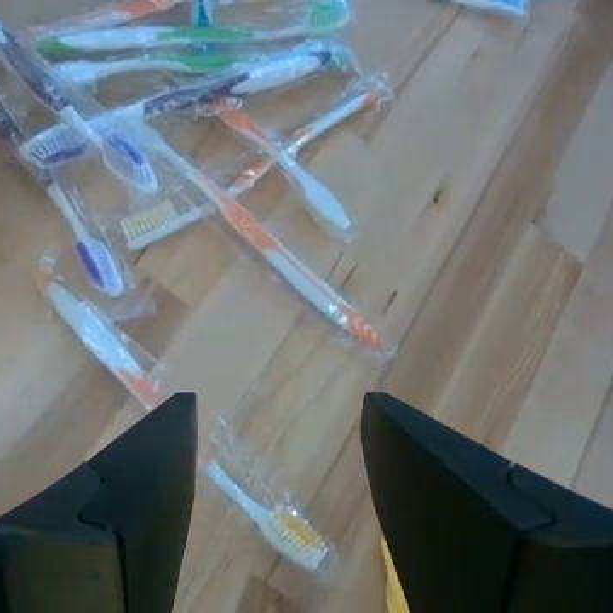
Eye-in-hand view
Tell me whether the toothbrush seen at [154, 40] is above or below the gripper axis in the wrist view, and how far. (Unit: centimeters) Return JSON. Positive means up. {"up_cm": 9.3}
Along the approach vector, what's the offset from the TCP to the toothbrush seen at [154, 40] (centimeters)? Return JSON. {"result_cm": 23.4}
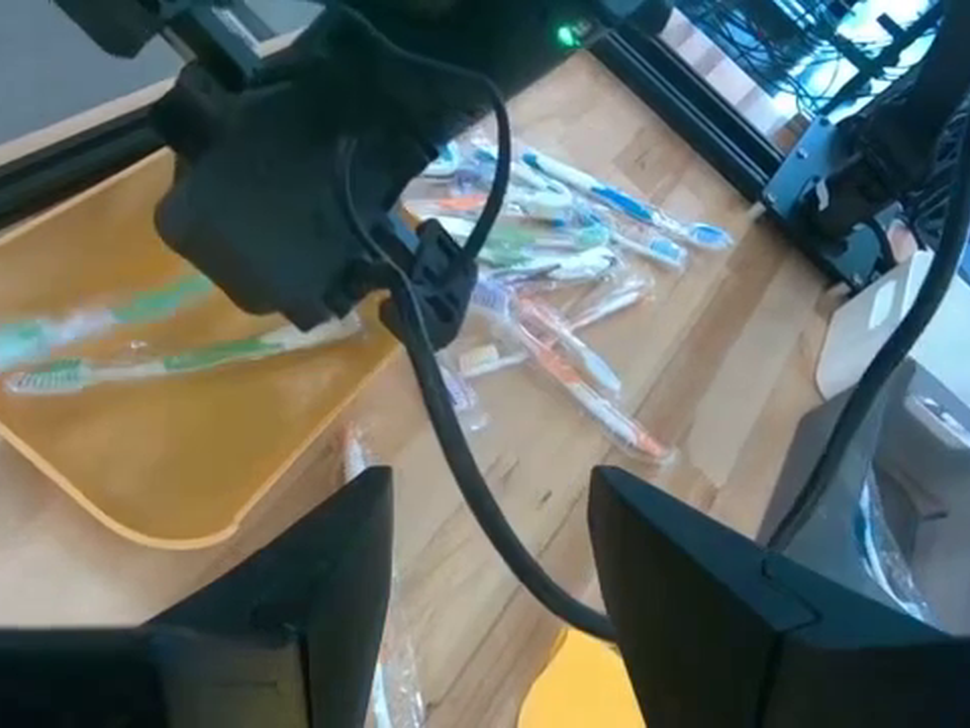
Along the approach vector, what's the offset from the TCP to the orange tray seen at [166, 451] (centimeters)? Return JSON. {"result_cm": 18.8}
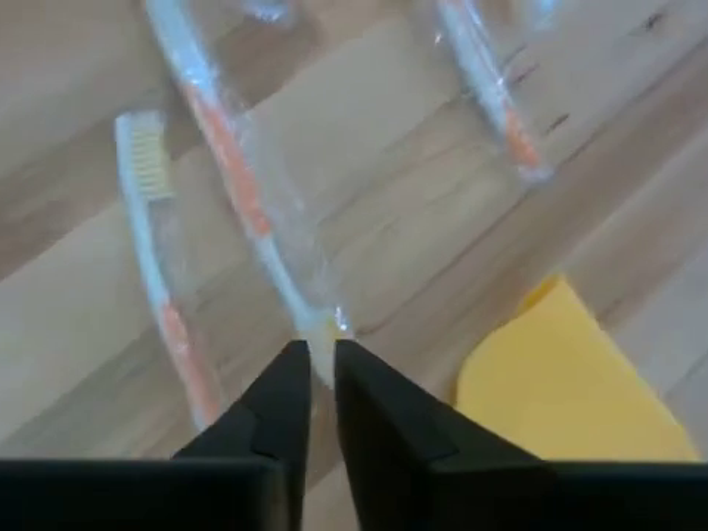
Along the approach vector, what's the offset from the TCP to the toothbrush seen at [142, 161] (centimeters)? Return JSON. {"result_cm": 7.5}
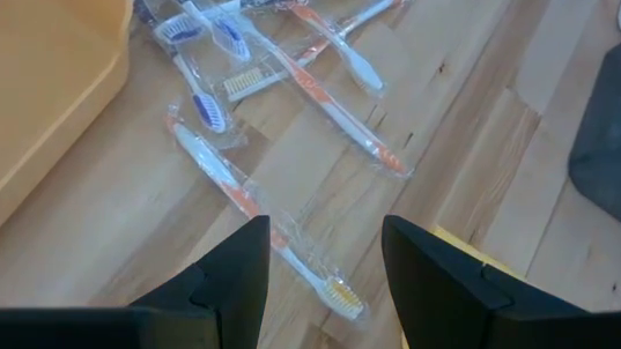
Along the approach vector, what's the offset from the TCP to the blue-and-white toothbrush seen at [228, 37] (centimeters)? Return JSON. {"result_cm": 14.1}
